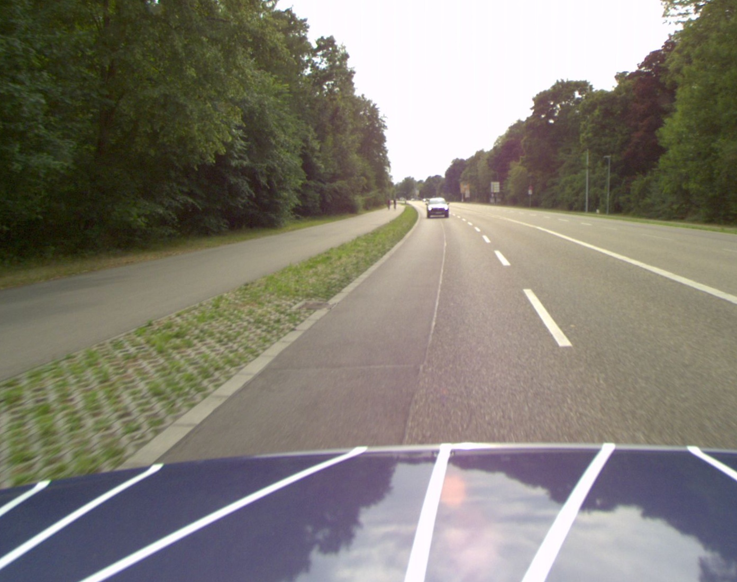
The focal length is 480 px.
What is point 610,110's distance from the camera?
42509 millimetres

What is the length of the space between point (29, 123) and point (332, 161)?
2865 cm

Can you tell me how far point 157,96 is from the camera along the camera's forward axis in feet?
42.8

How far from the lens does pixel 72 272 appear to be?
1223cm

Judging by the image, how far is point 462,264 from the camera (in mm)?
11978

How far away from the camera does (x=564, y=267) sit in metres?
10.1

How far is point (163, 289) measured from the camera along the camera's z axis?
32.9 feet

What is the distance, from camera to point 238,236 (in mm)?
21342

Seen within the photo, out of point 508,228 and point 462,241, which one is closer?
point 462,241

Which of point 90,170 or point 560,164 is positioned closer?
point 90,170

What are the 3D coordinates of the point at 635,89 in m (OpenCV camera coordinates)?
(22.39, -16.57, 35.06)

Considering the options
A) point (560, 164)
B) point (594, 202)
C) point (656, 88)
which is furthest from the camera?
point (560, 164)

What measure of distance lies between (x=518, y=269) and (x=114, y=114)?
13.4m

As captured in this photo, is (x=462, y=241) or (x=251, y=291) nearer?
(x=251, y=291)

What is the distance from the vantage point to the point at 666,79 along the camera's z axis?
1253 inches

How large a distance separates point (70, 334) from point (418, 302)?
4646 mm

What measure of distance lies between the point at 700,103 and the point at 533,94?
46008 mm

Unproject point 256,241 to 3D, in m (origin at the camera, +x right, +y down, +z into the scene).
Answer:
(-4.15, -2.06, 19.79)

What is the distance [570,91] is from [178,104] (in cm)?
6148

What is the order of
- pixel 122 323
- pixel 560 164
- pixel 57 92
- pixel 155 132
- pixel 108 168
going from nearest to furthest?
pixel 122 323 < pixel 57 92 < pixel 155 132 < pixel 108 168 < pixel 560 164

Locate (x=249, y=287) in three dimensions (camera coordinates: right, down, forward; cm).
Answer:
(-217, -14, 993)

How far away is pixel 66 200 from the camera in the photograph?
1410cm

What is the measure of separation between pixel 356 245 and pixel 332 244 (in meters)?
1.68
